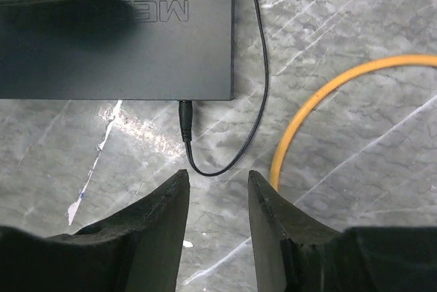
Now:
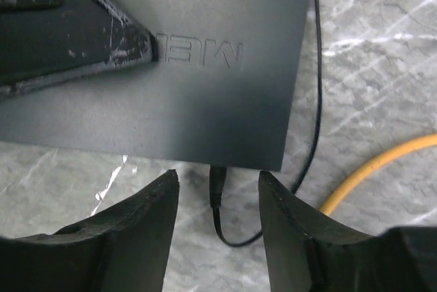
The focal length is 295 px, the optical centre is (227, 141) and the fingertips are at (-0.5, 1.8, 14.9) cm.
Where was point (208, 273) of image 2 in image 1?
[193, 210]
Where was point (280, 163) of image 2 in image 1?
[233, 95]
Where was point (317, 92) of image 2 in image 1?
[261, 38]
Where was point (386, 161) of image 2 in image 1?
[330, 89]
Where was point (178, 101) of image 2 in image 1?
[146, 52]
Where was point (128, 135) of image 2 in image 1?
[110, 82]
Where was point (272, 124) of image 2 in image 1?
[218, 60]
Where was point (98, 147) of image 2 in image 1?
[89, 95]
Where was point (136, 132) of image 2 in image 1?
[116, 80]
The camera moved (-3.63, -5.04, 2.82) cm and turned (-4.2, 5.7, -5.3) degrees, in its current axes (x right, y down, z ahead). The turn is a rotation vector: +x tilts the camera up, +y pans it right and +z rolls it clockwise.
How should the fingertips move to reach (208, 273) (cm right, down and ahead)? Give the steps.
Match in image 1: (193, 210)
Lens distortion: small
Without the rotation = (193, 210) rotated by (4.2, -5.7, 5.3) degrees = (158, 184)
Parallax in y = 184 − 273 = -89 px
Pixels from centre = 184 − 141 = 43 px
Depth = (focal length × move down − pixels from centre × move ahead) / parallax = (295 × (-5.04) − 43 × 2.82) / (-89) = (-1486.8 − 121.26) / (-89) = -1608.06 / (-89) = 18.1 cm
Right of the camera = (x − centre x) × depth / focal length = (208 − 227) × 18.1 / 295 = -1.2 cm
Down from the camera = (y − centre y) × depth / focal length = (273 − 141) × 18.1 / 295 = 8.1 cm
Offset = (right, down, depth) − fingertips = (-1.2, 8.1, 18.1) − (-0.5, 1.8, 14.9) = (-0.7, 6.3, 3.2) cm
If I closed now, would that point be between the fingertips? no
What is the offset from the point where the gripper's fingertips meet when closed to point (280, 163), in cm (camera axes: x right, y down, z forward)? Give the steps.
Match in image 1: (233, 95)
Lens distortion: small
Without the rotation = (233, 95) rotated by (4.2, -5.7, 5.3) degrees = (209, 72)
Parallax in y = 72 − 163 = -91 px
Pixels from centre = 72 − 141 = -69 px
Depth = (focal length × move down − pixels from centre × move ahead) / parallax = (295 × (-5.04) − (-69) × 2.82) / (-91) = (-1486.8 − (-194.58)) / (-91) = -1292.22 / (-91) = 14.2 cm
Right of the camera = (x − centre x) × depth / focal length = (280 − 227) × 14.2 / 295 = 2.6 cm
Down from the camera = (y − centre y) × depth / focal length = (163 − 141) × 14.2 / 295 = 1.1 cm
Offset = (right, down, depth) − fingertips = (2.6, 1.1, 14.2) − (-0.5, 1.8, 14.9) = (3.1, -0.7, -0.7) cm
If I closed now, would that point be between the fingertips? maybe
